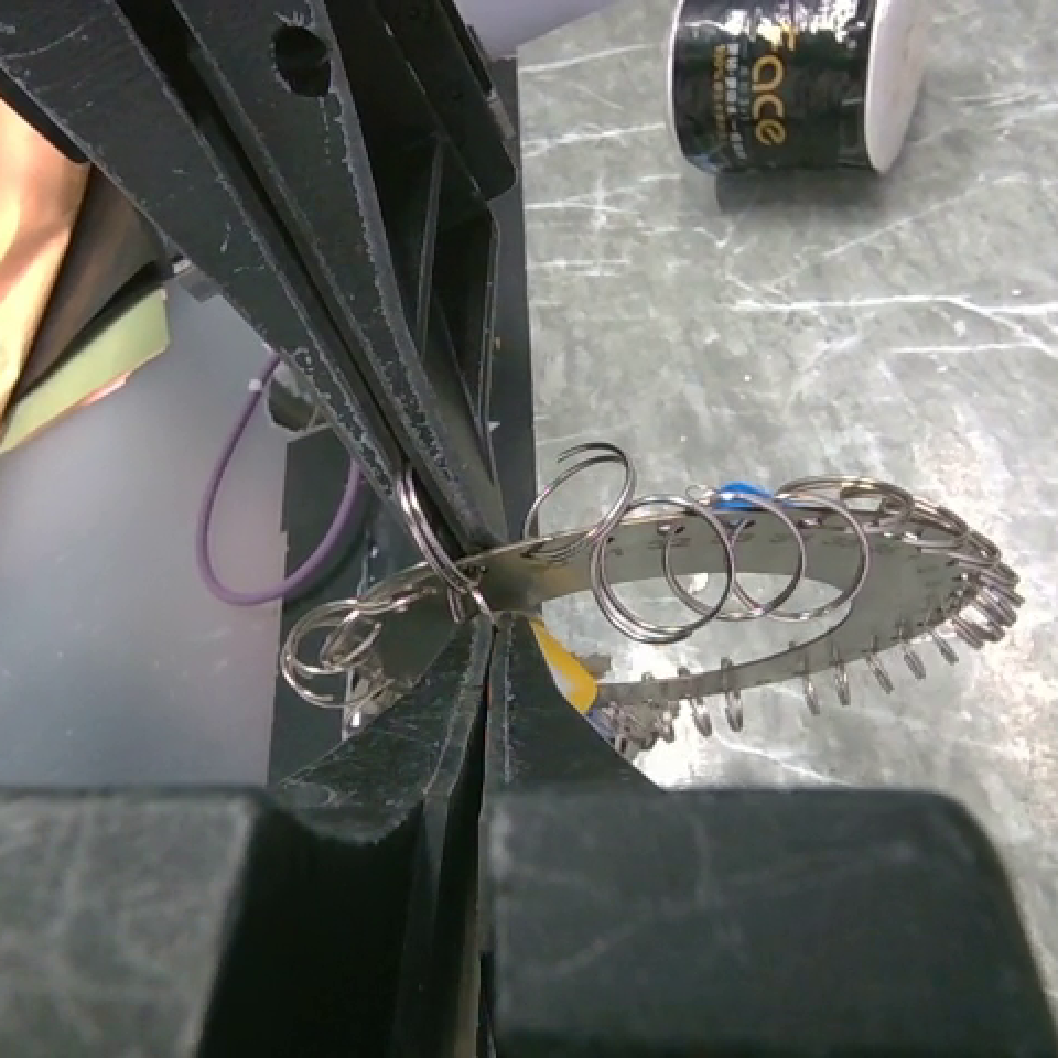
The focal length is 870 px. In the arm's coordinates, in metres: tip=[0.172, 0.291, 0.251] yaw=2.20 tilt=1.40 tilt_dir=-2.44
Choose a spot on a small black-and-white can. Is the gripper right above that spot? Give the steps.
Small black-and-white can: at (785, 76)
Where the gripper would land: (757, 845)
Error right in the image: about 0.071 m
Error up in the image: about 0.329 m
Image right, in the arm's axes = (cos(yaw), sin(yaw)) = (cos(2.20), sin(2.20)) = (-0.589, 0.808)
Image up, in the arm's axes = (-sin(yaw), cos(yaw)) = (-0.808, -0.589)
Move = error right * image right + error up * image up = 0.071 * (-0.589, 0.808) + 0.329 * (-0.808, -0.589) = (-0.308, -0.136) m
Target = tip + move = (0.172, 0.291) + (-0.308, -0.136) = (-0.136, 0.155) m
Length of the move = sqrt((-0.308)^2 + (-0.136)^2) = 0.337 m
Lined up (within 0.02 m)? 0.337 >= 0.02, so no
